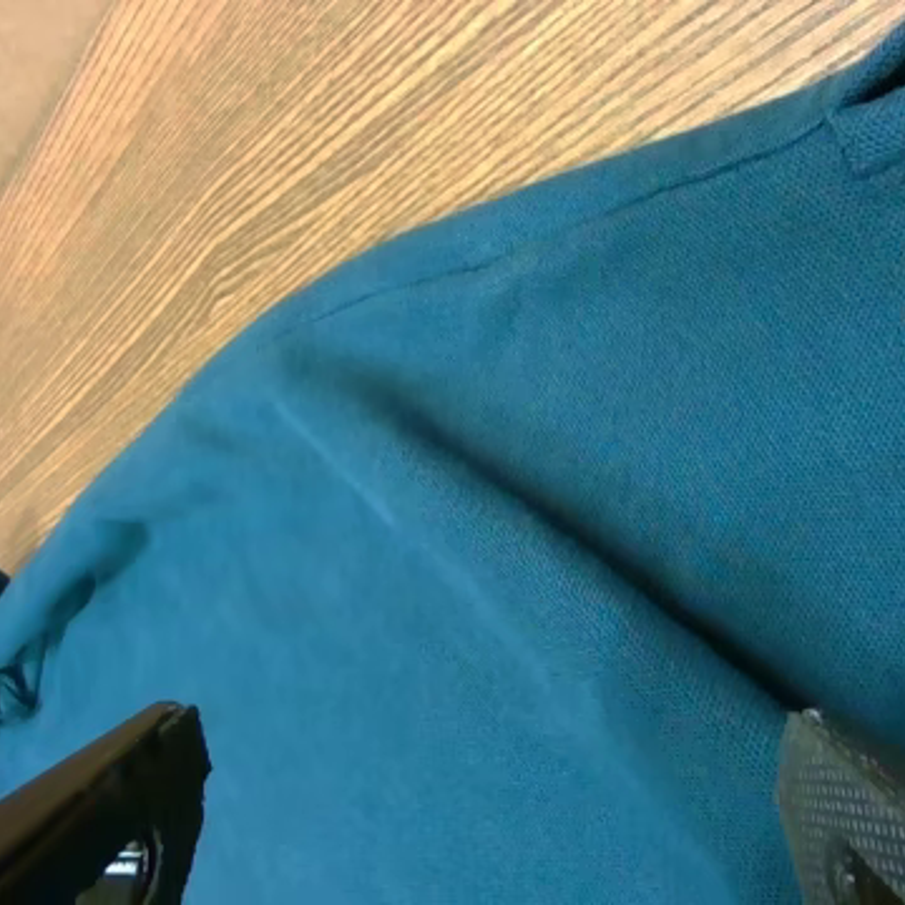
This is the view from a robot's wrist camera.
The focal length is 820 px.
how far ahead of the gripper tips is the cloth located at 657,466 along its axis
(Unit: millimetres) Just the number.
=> 81
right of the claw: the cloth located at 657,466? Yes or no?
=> Yes
